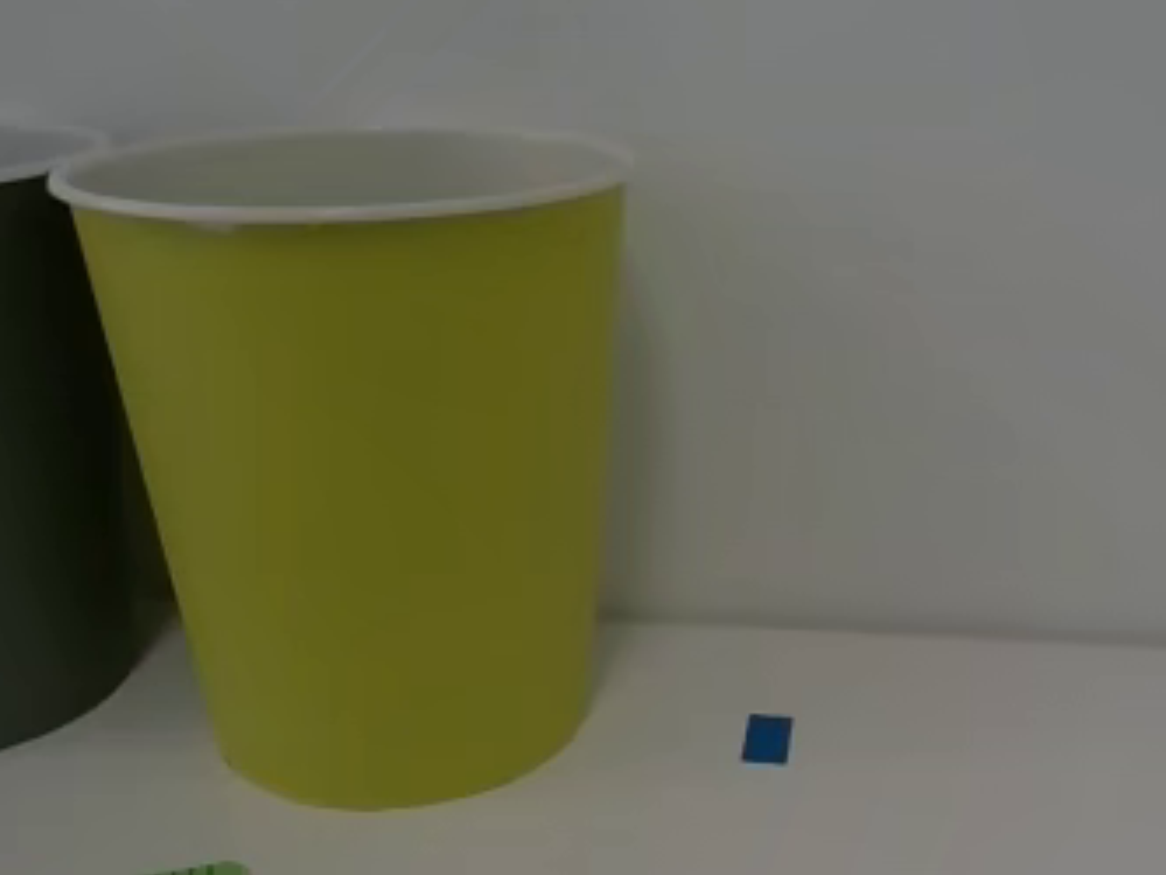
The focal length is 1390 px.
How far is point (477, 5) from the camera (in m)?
0.563
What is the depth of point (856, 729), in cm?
58.3
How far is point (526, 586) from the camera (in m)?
0.509
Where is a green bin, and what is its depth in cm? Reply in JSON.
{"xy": [376, 509], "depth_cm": 46.3}
